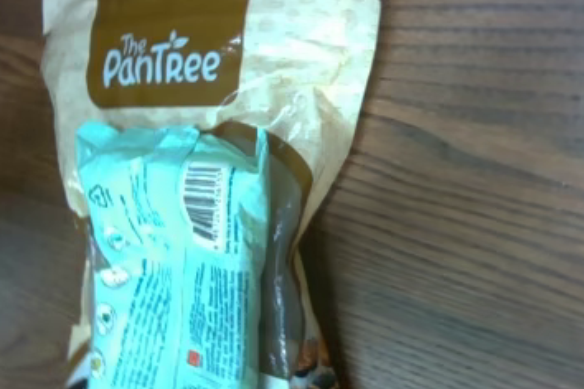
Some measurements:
> Would a sleeve tailored to the barcode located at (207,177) be too loose on the green packet located at (174,185)?
no
> Suppose the green packet located at (174,185) gets bumped rightward in the photo. Does that move it toward the centre?
yes
